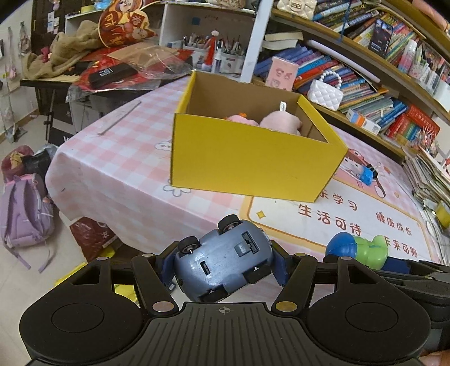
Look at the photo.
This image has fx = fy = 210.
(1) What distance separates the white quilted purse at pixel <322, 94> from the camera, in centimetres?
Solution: 62.7 centimetres
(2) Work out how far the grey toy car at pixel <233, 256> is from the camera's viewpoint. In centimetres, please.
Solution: 11.1 centimetres
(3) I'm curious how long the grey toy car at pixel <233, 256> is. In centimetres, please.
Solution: 5.8 centimetres
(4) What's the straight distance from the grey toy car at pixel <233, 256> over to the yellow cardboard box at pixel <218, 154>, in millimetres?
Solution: 171 millimetres
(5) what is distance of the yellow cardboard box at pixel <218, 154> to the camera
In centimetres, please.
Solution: 26.0 centimetres
